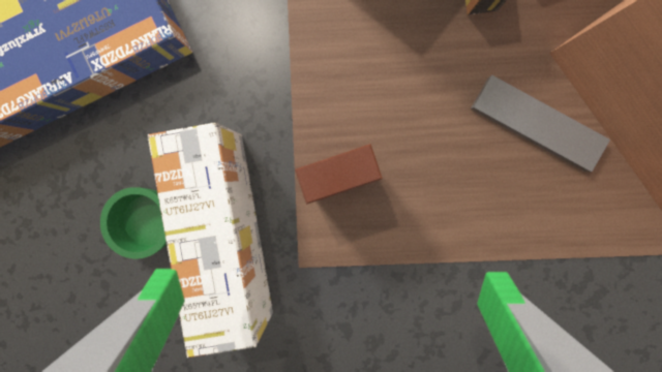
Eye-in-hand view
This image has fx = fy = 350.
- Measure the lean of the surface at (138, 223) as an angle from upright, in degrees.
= 90
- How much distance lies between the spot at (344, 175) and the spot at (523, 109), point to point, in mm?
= 118
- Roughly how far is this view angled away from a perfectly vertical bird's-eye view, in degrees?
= 2
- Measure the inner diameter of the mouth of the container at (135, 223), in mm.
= 32
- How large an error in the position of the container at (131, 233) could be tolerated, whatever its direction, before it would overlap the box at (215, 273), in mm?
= 9
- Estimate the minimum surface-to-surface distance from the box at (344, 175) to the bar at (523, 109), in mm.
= 68
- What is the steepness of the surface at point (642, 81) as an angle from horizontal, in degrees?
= 90
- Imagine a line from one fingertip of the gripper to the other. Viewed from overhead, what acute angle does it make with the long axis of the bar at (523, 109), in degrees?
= 29
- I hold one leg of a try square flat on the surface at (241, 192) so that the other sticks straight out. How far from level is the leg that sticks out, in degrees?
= 0
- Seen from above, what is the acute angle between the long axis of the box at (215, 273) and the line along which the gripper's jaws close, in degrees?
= 80
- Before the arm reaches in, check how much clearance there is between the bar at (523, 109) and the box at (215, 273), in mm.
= 136
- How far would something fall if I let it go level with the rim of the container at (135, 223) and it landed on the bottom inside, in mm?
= 13
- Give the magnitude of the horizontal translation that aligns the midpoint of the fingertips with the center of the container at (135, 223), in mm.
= 111
